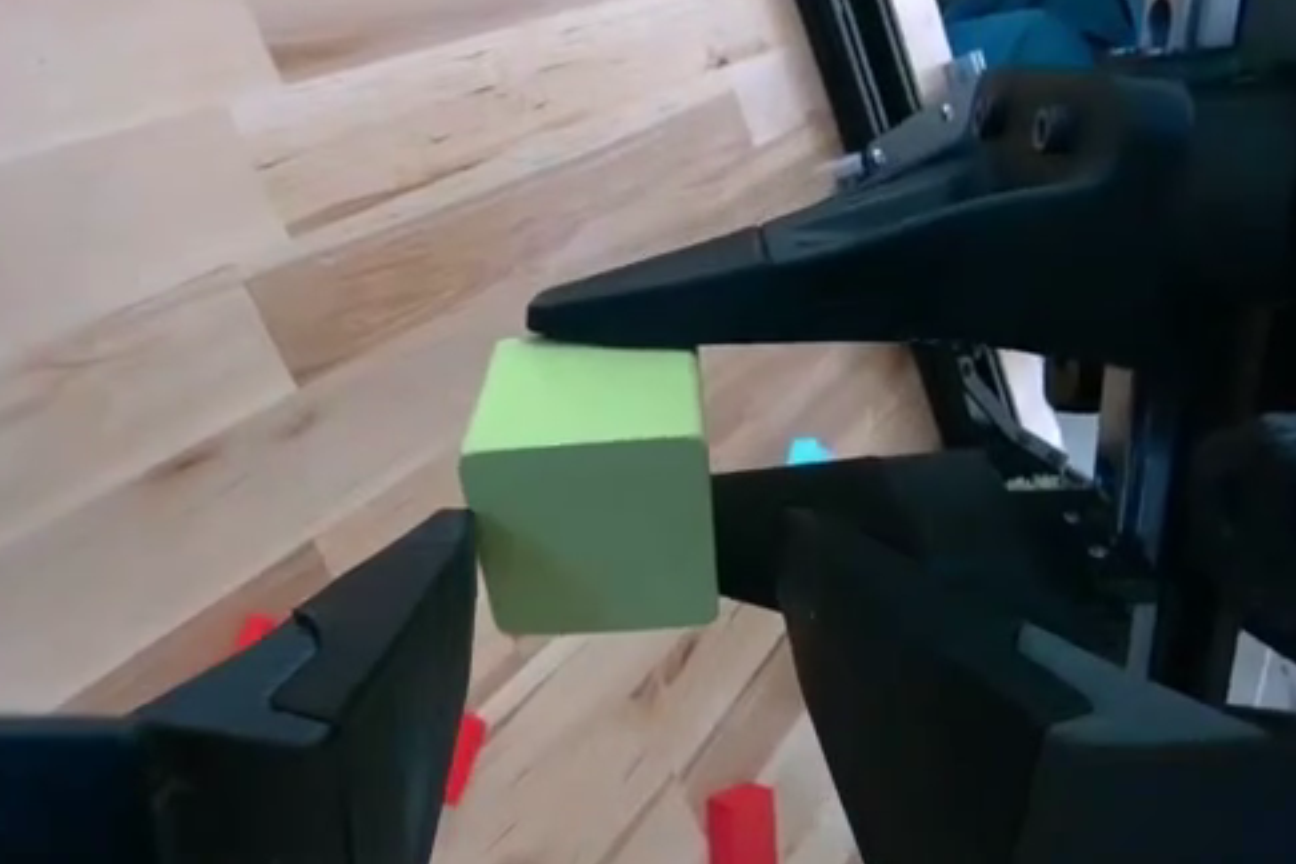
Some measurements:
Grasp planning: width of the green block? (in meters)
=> 0.032 metres
